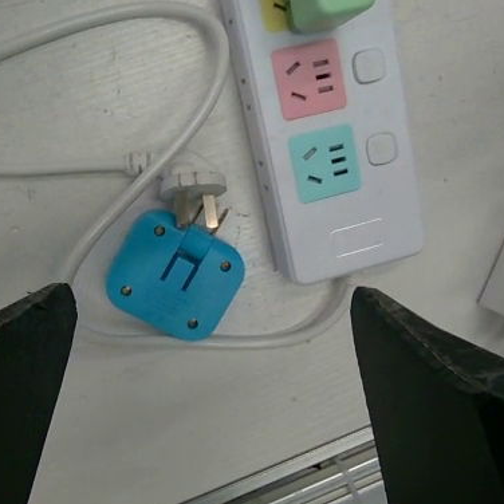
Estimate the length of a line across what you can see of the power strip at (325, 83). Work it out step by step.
Real size ≈ 8.0 cm
Edges: (242, 101), (398, 68)
Size in the image = √((398 − 242)² + (101 − 68)²) = 159 px
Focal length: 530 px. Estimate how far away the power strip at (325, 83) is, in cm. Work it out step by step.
Depth = focal length × real size ÷ size in the image = 530 × 8.0 ÷ 159 = 26.7 cm
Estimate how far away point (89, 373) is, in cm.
29.4
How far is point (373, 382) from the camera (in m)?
0.13
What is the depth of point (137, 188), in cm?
24.4
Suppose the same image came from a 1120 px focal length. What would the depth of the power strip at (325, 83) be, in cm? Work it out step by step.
Depth = focal length × real size ÷ size in the image = 1120 × 8.0 ÷ 159 = 56.4 cm
